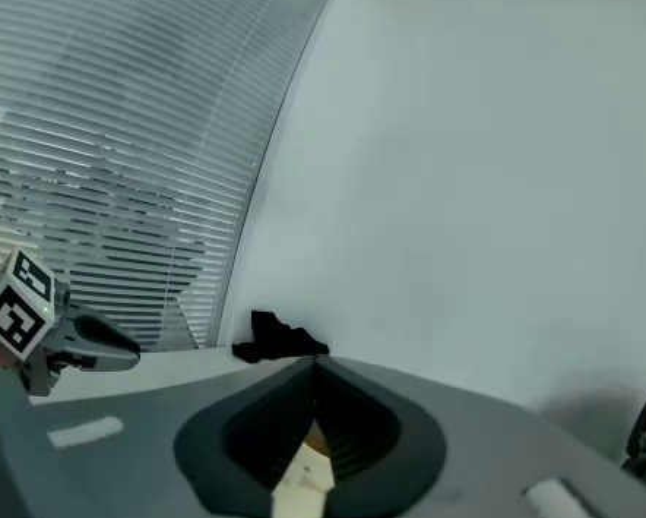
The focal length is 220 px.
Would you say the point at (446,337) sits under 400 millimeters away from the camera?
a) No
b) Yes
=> a
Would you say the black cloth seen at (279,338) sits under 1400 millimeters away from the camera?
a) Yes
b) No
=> a
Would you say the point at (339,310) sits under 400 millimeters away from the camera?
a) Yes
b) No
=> b
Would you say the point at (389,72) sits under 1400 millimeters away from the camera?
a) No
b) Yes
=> b
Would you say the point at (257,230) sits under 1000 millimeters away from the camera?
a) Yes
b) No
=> a
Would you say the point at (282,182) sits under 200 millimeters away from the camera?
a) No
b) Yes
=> a
